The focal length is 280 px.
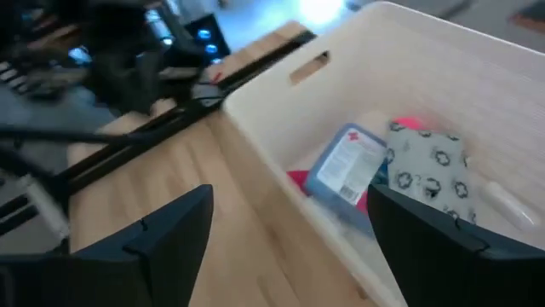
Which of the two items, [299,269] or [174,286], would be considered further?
[299,269]

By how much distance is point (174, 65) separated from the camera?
0.358 meters

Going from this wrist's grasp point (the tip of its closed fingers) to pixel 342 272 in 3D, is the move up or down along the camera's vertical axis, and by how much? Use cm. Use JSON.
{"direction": "down", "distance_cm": 16.1}

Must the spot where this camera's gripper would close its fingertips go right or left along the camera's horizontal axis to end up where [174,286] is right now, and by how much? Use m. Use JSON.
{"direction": "left", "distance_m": 0.036}

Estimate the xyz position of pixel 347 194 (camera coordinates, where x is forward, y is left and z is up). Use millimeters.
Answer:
(412, -111, -59)

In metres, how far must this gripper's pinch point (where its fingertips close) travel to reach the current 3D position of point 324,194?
0.340

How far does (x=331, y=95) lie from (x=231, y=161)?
25.4cm

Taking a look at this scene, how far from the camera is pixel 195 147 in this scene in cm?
65.7

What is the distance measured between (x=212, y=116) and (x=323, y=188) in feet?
1.284

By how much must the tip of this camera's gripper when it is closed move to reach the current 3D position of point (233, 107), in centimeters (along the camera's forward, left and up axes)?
(27.7, 6.4, 8.4)

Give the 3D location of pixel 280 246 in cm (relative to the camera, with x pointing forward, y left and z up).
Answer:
(46.8, -1.4, -15.5)

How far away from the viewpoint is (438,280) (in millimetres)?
70

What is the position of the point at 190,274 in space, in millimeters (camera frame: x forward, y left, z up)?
(84, 25, -36)

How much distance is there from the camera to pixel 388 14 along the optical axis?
422 mm

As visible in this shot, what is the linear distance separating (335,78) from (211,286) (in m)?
0.407

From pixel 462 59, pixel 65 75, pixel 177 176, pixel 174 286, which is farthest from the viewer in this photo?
pixel 177 176

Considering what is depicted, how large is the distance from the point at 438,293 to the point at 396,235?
2.1cm

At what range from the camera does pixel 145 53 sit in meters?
0.312

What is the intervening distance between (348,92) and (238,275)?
0.374 m

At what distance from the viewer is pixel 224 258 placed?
0.480m

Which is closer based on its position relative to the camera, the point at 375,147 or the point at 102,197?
the point at 375,147

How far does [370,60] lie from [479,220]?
304 millimetres

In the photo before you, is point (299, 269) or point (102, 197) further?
point (102, 197)

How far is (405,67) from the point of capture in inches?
17.83

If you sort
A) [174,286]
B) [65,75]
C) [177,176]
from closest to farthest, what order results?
[174,286] → [65,75] → [177,176]

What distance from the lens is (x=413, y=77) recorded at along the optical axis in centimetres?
45.0

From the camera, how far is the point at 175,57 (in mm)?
351
